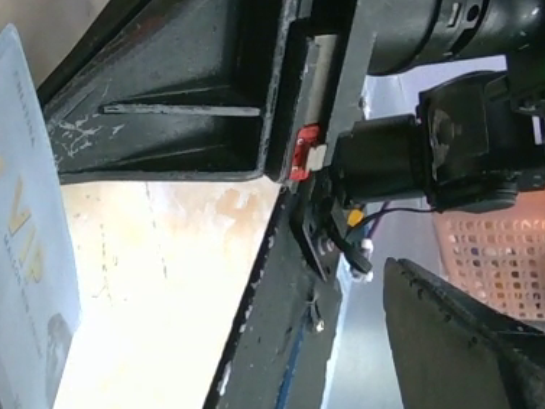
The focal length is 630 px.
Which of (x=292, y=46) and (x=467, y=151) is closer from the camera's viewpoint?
(x=292, y=46)

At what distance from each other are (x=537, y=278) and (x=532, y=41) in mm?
705

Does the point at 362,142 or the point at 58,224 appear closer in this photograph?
the point at 58,224

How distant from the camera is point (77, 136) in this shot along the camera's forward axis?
0.174 m

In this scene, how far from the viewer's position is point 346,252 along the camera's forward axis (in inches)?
18.29

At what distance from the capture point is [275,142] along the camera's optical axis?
0.632 feet

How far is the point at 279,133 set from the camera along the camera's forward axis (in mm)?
190

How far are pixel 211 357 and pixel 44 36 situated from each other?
0.546 feet

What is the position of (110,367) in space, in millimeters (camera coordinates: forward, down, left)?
(226, 60, 60)

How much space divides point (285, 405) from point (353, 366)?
0.468 feet

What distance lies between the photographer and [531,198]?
815 millimetres

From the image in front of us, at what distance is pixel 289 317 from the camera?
385 mm

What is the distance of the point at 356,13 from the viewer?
0.172 meters

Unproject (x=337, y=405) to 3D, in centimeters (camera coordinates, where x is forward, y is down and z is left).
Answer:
(44.6, 14.0, -4.4)

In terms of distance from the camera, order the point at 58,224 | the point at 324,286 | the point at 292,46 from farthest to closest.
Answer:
the point at 324,286 → the point at 292,46 → the point at 58,224

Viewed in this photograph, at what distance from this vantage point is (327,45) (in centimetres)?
17.7

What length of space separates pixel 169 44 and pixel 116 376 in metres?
0.127

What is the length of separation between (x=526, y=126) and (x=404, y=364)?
303mm

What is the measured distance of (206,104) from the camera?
18.3cm

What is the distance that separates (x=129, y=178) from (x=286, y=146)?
0.049 meters

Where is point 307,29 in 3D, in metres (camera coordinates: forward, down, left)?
(0.173, -0.048, -0.009)

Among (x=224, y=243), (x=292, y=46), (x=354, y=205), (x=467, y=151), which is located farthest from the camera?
(x=354, y=205)
